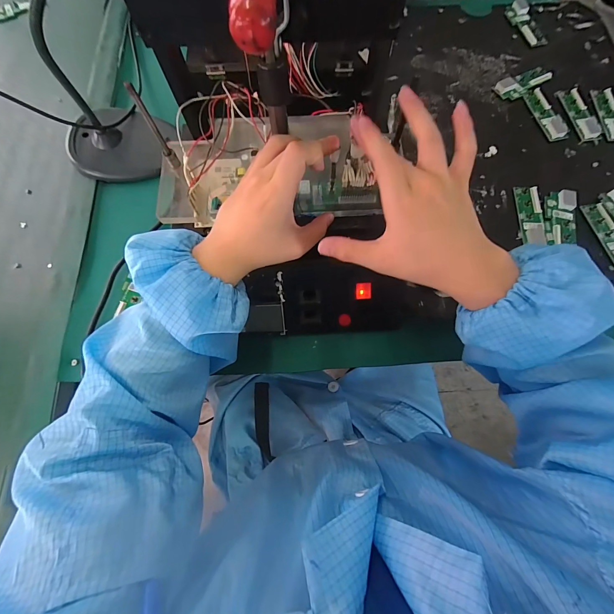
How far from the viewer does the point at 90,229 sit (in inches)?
17.11

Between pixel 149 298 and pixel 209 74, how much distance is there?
0.370 metres

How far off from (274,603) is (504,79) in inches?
27.63

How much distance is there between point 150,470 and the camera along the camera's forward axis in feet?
0.833

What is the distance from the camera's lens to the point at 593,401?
226 mm

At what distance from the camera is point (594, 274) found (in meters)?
0.208

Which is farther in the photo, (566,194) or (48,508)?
(566,194)

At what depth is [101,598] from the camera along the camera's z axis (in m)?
0.181

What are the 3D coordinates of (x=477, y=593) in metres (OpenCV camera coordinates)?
(0.086, 0.143, 0.156)

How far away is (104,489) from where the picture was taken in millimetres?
226

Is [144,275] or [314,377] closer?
[144,275]

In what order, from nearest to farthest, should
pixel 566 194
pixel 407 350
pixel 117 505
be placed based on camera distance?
pixel 117 505, pixel 407 350, pixel 566 194

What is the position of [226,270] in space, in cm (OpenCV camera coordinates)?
(-7.0, -3.2, 26.9)

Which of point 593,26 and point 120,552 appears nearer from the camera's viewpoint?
point 120,552

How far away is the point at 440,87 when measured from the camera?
1.592 ft

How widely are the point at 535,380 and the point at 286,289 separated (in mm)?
248

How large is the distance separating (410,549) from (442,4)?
31.50 inches

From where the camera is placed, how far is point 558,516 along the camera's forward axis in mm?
225

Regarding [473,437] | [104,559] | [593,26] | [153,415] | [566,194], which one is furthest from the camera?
[473,437]

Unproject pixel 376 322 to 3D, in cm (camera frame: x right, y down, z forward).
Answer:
(8.6, 1.8, 37.9)

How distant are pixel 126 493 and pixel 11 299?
13.81 inches

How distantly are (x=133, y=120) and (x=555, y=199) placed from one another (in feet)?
2.075

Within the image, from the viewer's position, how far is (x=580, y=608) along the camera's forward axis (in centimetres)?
14.7
